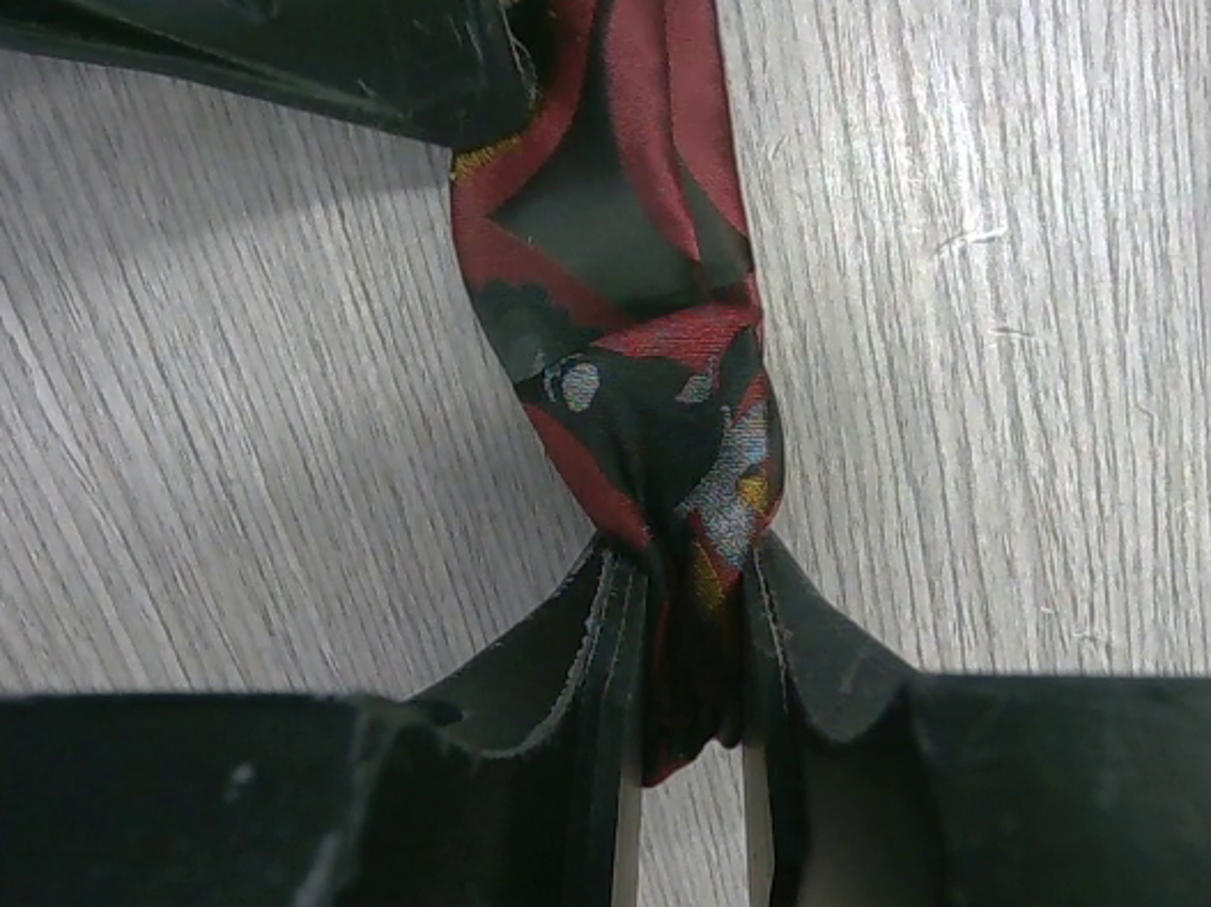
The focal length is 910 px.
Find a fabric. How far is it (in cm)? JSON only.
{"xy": [600, 223], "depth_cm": 12.6}
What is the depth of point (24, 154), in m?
0.133
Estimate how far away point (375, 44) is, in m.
0.098
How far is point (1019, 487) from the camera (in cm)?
15.1
